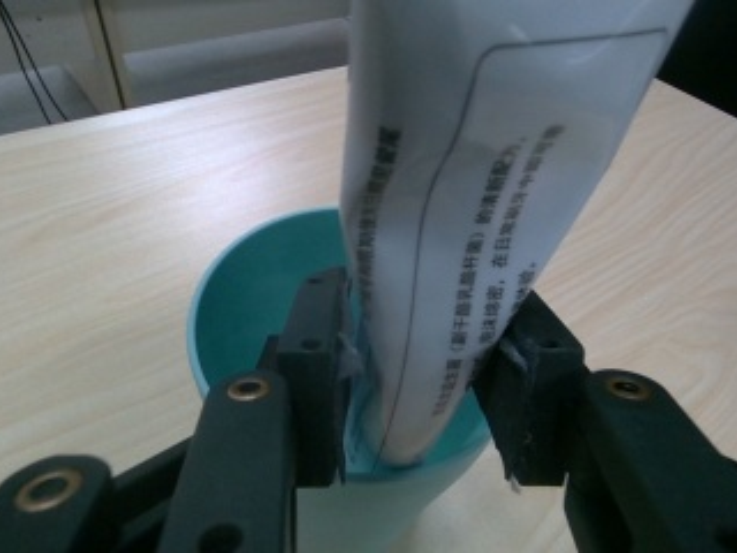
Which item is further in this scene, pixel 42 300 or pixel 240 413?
pixel 42 300

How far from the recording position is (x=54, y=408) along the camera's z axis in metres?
0.20

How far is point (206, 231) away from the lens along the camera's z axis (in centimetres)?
28.6

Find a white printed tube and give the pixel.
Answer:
(484, 208)

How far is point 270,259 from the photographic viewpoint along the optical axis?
0.526ft

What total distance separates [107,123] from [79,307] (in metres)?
0.17

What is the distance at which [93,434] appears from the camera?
199 mm

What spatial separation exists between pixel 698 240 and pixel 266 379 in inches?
14.13

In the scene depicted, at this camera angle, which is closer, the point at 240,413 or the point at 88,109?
the point at 240,413

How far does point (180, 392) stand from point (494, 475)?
0.454ft

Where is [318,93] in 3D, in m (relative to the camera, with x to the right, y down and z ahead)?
(-0.041, -0.151, 0.411)

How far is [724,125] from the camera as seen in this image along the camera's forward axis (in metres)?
0.46

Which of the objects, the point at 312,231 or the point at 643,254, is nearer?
the point at 312,231

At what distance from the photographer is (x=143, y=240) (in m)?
0.28

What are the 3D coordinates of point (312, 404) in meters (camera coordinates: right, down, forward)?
(-0.008, 0.019, 0.074)

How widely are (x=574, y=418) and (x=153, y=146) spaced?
0.33m

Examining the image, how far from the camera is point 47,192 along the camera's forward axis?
29.2 centimetres

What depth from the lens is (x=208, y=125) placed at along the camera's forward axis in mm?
360
